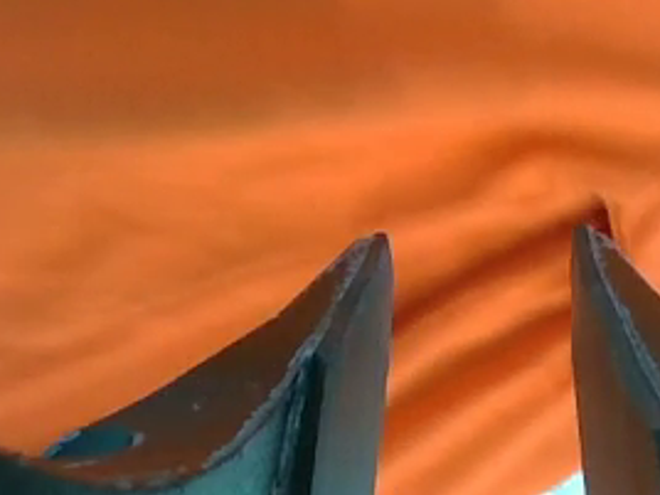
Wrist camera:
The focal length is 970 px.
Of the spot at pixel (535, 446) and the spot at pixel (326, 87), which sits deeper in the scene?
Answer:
The spot at pixel (535, 446) is the more distant one.
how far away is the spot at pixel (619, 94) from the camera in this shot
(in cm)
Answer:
Estimated at 20.4 cm.
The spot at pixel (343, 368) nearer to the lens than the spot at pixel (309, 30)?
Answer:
Yes
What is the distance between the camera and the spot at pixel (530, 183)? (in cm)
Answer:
About 21.0 cm from the camera.
